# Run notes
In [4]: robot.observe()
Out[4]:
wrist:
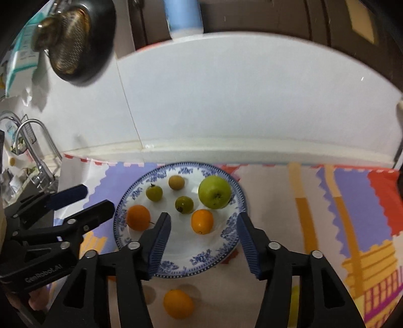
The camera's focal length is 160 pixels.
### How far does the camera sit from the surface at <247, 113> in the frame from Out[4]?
24.1 cm

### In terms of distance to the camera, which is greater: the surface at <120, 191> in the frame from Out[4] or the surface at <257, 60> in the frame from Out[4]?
The surface at <120, 191> in the frame from Out[4]

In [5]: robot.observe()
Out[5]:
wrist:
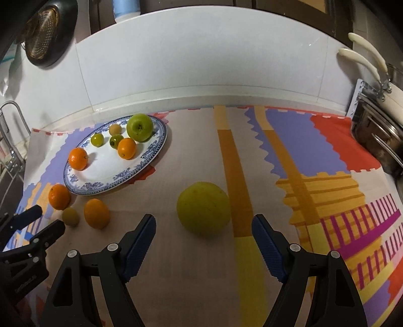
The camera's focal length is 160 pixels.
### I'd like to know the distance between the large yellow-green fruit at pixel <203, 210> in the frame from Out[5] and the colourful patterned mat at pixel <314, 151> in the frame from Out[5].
24.0 cm

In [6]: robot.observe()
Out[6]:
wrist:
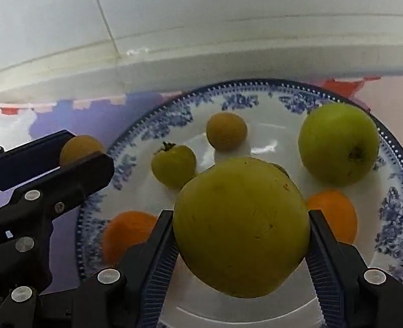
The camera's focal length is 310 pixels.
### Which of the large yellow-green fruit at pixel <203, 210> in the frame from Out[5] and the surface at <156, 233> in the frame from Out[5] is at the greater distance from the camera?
The surface at <156, 233> in the frame from Out[5]

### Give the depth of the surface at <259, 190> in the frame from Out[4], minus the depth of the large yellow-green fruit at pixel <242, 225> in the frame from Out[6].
15.9 cm

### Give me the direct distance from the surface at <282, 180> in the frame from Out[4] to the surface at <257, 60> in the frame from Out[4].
20.7 cm

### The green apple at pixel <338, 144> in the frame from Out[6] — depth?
15.4 cm

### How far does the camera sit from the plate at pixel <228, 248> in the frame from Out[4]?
17.5 cm

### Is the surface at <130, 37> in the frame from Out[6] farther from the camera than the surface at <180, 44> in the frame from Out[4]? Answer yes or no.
Yes

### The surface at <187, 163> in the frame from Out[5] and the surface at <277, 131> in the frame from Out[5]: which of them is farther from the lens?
The surface at <277, 131> in the frame from Out[5]

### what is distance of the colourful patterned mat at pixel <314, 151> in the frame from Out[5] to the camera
22.9 cm

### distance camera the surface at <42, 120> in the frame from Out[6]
29.7 cm

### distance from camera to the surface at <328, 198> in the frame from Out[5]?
16.3 cm

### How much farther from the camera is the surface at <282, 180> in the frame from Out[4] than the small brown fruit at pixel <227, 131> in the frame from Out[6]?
4.8 cm

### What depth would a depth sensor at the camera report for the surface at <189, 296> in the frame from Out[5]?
10.5 cm

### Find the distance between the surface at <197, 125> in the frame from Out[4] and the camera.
27.4 cm

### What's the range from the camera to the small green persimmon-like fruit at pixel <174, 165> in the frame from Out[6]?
19.6 cm

